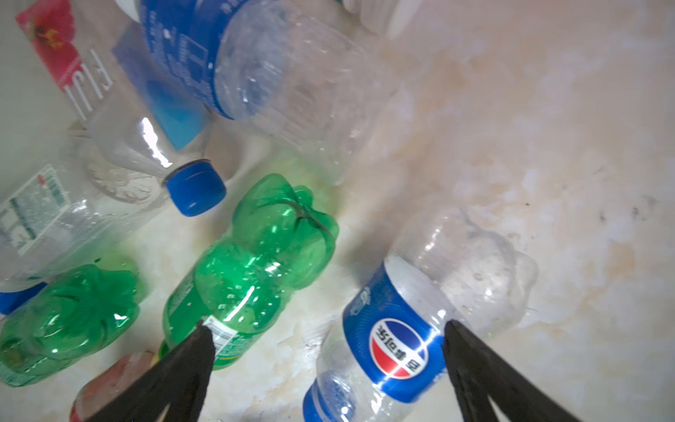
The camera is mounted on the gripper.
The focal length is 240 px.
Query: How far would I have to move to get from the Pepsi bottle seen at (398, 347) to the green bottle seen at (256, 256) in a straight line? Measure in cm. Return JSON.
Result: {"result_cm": 8.0}
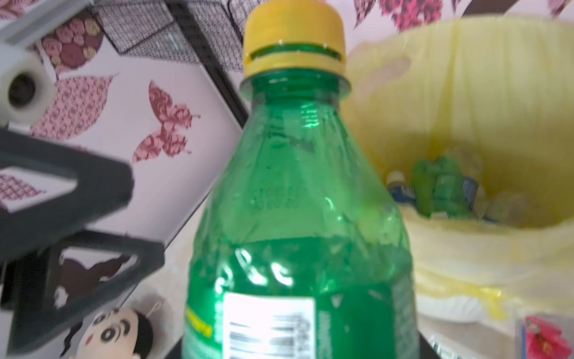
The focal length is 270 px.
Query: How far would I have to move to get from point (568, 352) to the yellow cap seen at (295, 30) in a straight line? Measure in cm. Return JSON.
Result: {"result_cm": 43.9}
